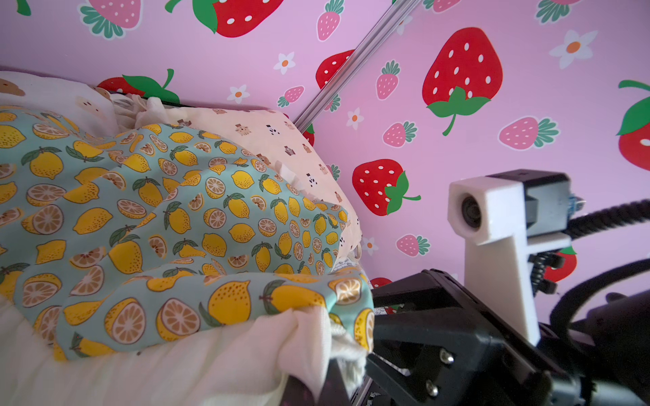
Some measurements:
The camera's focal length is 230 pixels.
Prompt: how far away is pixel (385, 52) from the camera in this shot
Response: 64.8 centimetres.

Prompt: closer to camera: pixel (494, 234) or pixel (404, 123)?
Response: Pixel (494, 234).

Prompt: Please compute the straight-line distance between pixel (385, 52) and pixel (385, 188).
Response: 36.6 centimetres.

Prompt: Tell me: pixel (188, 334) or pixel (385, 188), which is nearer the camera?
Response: Pixel (188, 334).

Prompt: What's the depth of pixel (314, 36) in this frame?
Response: 55.4 centimetres.

